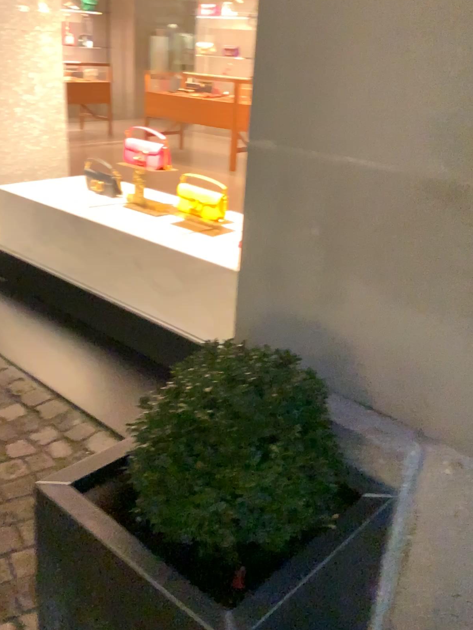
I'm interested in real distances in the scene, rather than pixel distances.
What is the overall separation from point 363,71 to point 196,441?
75 cm

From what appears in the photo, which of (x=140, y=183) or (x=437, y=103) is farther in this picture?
(x=140, y=183)

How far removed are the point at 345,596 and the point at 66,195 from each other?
108 inches

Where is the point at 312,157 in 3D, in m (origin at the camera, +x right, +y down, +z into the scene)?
(0.16, -0.33, 1.32)

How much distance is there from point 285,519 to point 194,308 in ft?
5.27

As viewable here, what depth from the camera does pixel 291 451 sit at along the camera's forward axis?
1.10 metres

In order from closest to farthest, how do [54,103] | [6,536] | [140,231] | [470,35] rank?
[470,35] < [6,536] < [140,231] < [54,103]

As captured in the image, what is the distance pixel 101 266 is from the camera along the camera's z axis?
3.02 m

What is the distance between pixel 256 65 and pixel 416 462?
0.90 m

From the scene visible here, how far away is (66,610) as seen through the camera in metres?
1.20

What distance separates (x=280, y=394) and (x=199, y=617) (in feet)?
1.23

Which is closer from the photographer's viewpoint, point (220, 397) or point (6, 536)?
point (220, 397)

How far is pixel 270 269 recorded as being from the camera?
1.47 metres

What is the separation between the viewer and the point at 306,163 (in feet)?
4.38

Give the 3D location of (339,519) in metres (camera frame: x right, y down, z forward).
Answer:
(0.19, 0.37, 1.17)

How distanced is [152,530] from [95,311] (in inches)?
72.3

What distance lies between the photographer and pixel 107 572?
3.50 ft

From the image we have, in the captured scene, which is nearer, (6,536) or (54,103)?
(6,536)

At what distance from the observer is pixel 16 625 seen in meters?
1.47

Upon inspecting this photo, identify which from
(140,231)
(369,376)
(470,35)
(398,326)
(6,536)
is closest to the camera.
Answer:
(470,35)

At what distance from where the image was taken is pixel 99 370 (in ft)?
8.43

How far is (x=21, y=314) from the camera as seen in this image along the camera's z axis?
3.04m

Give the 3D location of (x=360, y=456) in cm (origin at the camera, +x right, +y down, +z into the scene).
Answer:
(25, 29, 131)
